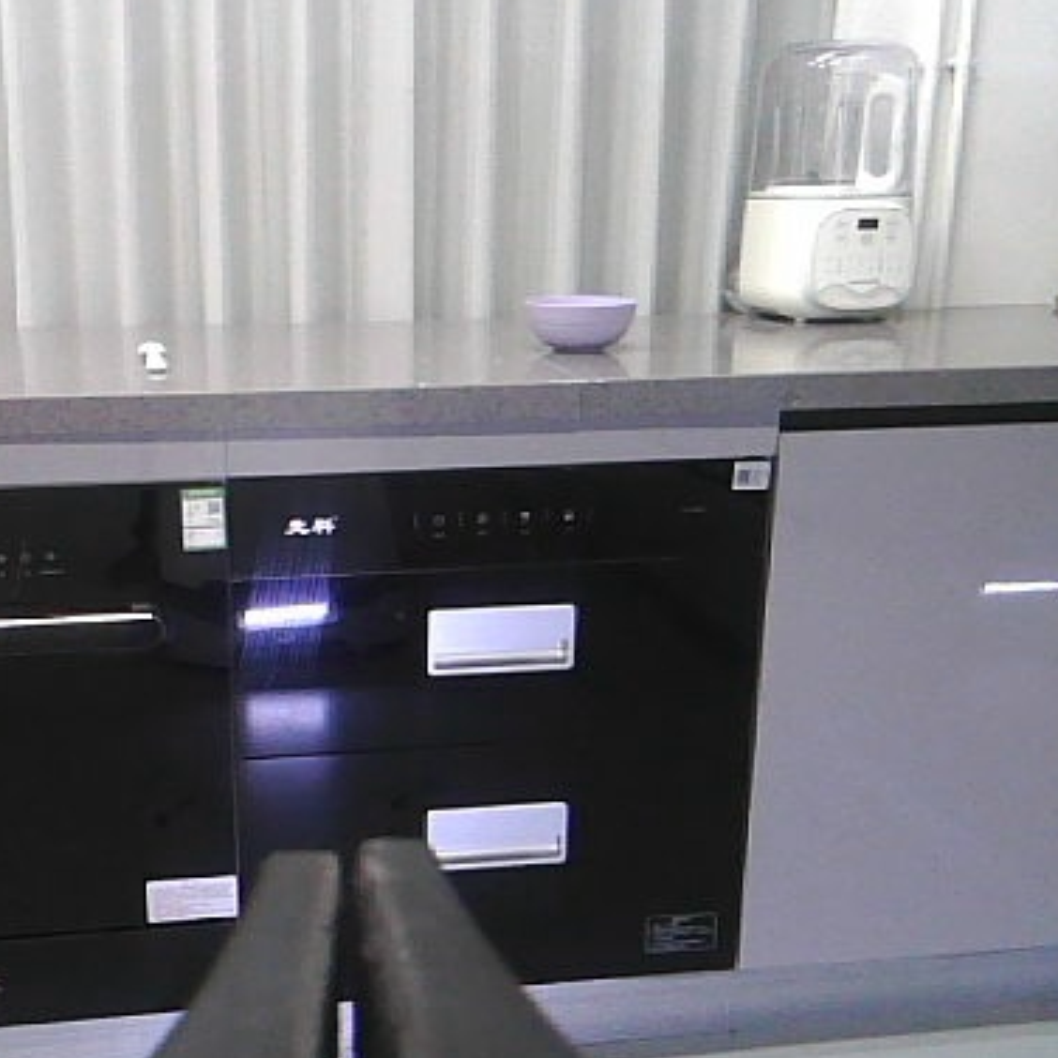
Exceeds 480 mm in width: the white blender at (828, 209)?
No
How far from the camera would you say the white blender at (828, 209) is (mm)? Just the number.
1821
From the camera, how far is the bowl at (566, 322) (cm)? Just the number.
164.5
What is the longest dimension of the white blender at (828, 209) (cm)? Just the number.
36.3
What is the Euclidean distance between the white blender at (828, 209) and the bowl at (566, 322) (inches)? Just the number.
17.5
